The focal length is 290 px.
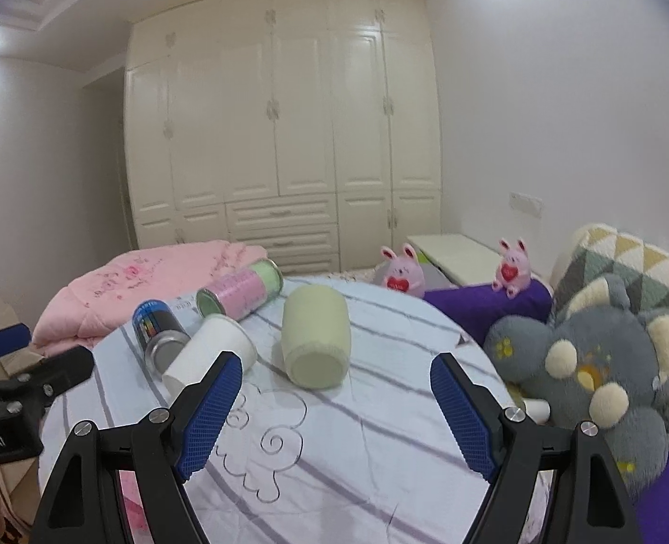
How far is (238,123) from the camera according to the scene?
1.73 meters

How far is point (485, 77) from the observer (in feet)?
3.81

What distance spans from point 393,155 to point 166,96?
5.629 feet

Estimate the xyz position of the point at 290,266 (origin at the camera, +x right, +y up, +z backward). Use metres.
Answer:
(-0.318, 0.038, -2.106)

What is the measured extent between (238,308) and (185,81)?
2066 mm

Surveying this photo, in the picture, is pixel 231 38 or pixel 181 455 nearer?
pixel 181 455

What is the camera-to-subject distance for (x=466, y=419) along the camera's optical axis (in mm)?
77

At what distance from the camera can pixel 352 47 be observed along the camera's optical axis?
1607mm

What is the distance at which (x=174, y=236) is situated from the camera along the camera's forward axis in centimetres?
194.6

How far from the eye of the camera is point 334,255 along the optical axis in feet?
6.94

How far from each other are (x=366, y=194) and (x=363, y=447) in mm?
1925

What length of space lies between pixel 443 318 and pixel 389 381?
0.16 metres

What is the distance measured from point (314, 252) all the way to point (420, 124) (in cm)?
121.2

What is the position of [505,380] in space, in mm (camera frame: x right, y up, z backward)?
(457, -286, -645)

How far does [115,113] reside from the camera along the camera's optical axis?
92.28 inches

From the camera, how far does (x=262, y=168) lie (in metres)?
1.86

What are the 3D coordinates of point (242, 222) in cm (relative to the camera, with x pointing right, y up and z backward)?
(-64.8, 35.2, -197.0)

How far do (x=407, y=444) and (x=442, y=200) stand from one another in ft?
6.82

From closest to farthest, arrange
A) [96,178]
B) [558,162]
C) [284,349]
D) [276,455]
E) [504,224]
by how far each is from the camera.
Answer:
[276,455] → [284,349] → [558,162] → [504,224] → [96,178]

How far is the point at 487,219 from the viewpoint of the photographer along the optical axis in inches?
57.73

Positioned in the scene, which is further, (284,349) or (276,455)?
(284,349)

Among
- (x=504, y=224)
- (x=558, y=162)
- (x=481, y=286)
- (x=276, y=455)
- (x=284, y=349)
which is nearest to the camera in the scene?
(x=276, y=455)

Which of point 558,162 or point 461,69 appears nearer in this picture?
point 558,162
